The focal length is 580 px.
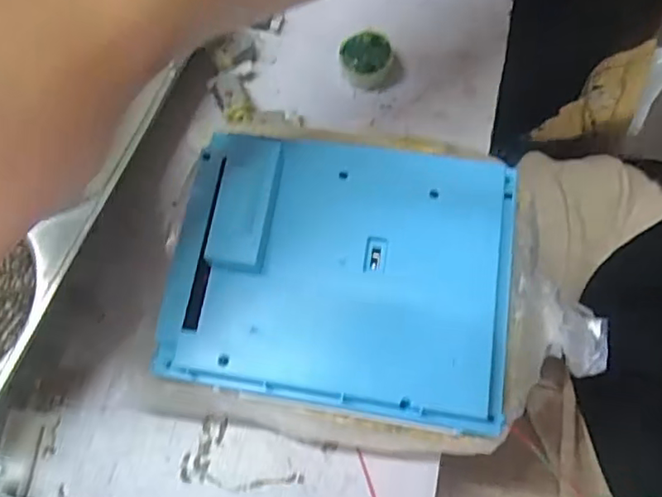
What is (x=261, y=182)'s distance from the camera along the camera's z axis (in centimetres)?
27.0

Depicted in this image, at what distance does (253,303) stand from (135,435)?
106 mm

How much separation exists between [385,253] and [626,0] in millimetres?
538

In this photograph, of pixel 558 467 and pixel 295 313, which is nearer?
pixel 295 313

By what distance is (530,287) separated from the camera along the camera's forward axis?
0.285 metres

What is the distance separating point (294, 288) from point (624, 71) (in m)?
0.559

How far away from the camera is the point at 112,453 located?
0.975ft

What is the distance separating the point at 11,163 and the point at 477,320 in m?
0.192

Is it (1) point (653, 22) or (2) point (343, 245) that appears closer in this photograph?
(2) point (343, 245)

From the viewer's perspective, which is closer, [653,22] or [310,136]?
[310,136]

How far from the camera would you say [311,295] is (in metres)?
0.263

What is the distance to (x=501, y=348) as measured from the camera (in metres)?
0.262

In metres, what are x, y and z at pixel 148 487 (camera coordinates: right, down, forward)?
(-0.093, 0.122, 0.293)

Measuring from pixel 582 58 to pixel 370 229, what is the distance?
553mm

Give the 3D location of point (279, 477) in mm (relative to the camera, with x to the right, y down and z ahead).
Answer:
(-26, 117, 294)

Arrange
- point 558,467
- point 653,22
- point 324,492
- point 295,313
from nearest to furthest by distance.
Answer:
point 295,313 → point 324,492 → point 558,467 → point 653,22

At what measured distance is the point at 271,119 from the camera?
34.1 cm

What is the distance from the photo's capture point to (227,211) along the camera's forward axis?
0.881 feet

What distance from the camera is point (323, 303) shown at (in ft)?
0.859

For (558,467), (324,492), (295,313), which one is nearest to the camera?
(295,313)

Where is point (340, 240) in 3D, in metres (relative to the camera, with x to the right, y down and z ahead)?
(0.004, -0.004, 0.269)

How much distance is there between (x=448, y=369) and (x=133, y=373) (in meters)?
0.151

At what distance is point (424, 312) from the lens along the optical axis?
0.849ft
